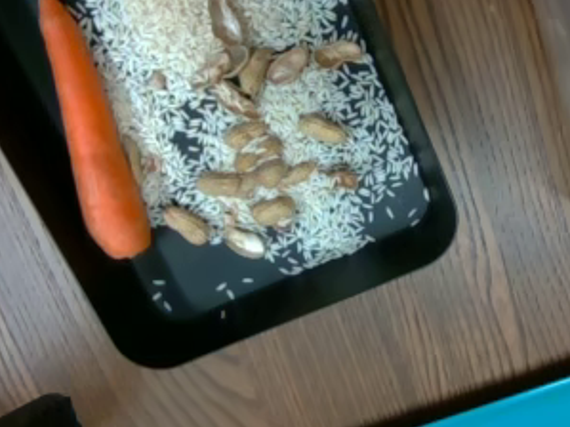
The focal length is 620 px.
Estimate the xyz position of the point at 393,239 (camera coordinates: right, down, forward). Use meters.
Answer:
(0.060, 0.014, 0.336)

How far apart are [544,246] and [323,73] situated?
0.155 metres

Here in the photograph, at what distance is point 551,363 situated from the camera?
1.143ft

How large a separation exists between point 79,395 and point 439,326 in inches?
8.51

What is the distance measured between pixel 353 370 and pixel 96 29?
0.756 feet

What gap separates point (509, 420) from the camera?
0.358m

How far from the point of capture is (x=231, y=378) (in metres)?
0.373

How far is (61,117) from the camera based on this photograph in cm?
33.8

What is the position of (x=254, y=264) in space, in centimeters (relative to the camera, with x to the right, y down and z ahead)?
(-1.6, 2.8, 35.1)

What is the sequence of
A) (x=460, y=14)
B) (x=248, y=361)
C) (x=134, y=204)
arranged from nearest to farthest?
(x=460, y=14)
(x=134, y=204)
(x=248, y=361)

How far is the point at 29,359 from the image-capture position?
0.384m

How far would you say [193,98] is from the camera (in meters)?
0.326

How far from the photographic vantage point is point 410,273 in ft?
1.066

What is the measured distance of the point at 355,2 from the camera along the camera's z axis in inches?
12.10

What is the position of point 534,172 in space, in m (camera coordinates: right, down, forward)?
(0.136, -0.022, 0.322)

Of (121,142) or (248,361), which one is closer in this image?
(121,142)

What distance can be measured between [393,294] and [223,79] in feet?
0.490

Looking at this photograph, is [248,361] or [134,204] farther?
[248,361]

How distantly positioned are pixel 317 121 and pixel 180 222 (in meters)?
0.092

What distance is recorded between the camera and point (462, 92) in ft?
1.037

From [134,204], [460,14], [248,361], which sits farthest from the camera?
[248,361]

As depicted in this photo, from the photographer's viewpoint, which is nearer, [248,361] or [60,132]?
[60,132]

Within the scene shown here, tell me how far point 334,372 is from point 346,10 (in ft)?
0.667
